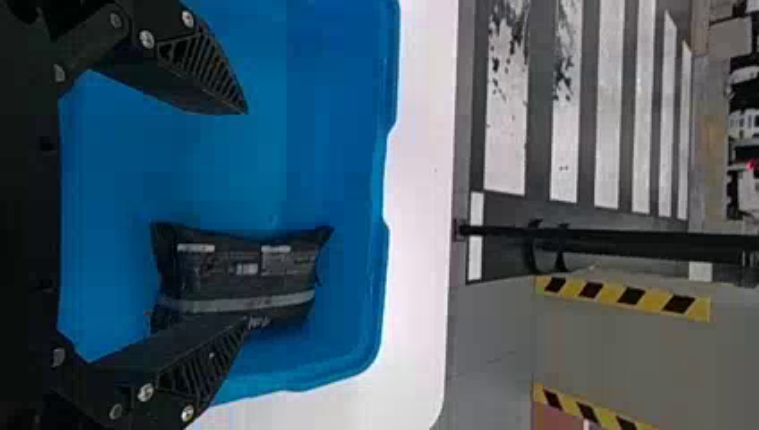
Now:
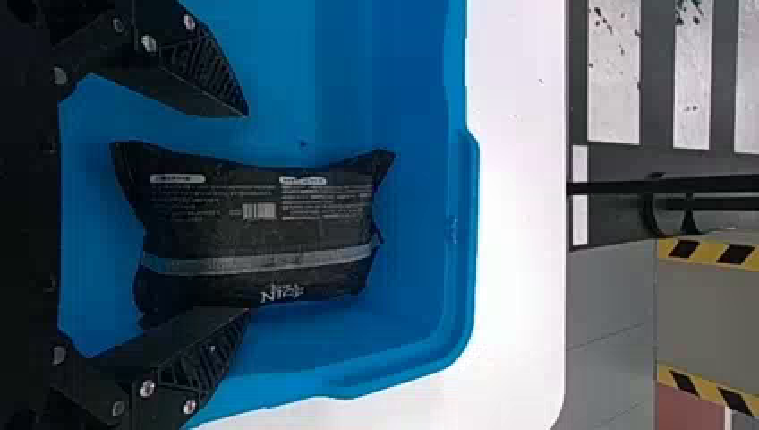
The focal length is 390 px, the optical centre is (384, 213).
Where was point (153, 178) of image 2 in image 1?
[179, 246]
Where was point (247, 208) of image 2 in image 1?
[240, 267]
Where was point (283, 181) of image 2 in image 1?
[264, 249]
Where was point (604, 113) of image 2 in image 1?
[497, 167]
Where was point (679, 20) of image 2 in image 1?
[555, 97]
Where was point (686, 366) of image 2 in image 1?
[555, 385]
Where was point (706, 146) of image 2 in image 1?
[574, 199]
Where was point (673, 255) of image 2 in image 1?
[547, 289]
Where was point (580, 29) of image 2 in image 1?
[481, 96]
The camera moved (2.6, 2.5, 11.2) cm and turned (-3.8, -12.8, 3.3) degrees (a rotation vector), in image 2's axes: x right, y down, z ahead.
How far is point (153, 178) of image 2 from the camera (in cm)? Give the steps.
Match in image 1: (179, 246)
Lens distortion: small
With the camera's turn undone = (179, 246) rotated by (3.8, 12.8, -3.3) degrees = (282, 227)
Parallax in x = 282 − 153 = 129 px
Pixels from centre = 282 − 384 = -102 px
Depth = (focal length × move right − pixels from centre × move ahead) ÷ parallax = (390 × 2.6 − (-102) × 11.2) ÷ 129 = (1014 − (-1142.4)) ÷ 129 = 2156.4 ÷ 129 = 16.7 cm
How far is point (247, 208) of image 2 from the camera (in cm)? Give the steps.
Match in image 1: (240, 267)
Lens distortion: small
With the camera's turn undone = (240, 267) rotated by (3.8, 12.8, -3.3) degrees = (336, 244)
Parallax in x = 336 − 247 = 89 px
Pixels from centre = 336 − 384 = -48 px
Depth = (focal length × move right − pixels from centre × move ahead) ÷ parallax = (390 × 2.6 − (-48) × 11.2) ÷ 89 = (1014 − (-537.6)) ÷ 89 = 1551.6 ÷ 89 = 17.4 cm
